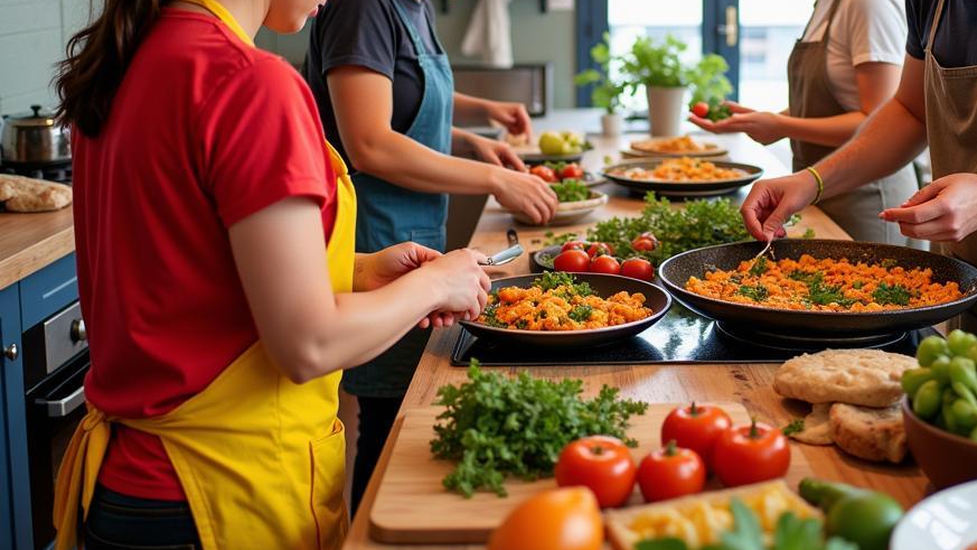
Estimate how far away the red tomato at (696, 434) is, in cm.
133.8
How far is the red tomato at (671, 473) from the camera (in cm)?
123.7
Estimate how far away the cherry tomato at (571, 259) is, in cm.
219.3
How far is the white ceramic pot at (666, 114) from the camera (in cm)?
451.6
